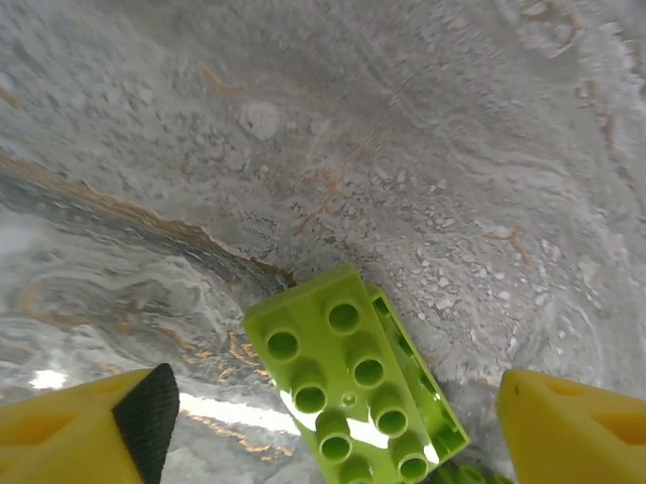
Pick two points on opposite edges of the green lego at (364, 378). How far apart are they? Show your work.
Physical size ≈ 4.0 cm
Edges: (293, 417), (416, 350)
Size in pixels = √((416 − 293)² + (417 − 350)²) = 140 px
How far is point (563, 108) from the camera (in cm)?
12.8
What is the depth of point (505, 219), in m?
0.131
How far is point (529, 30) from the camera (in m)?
0.120
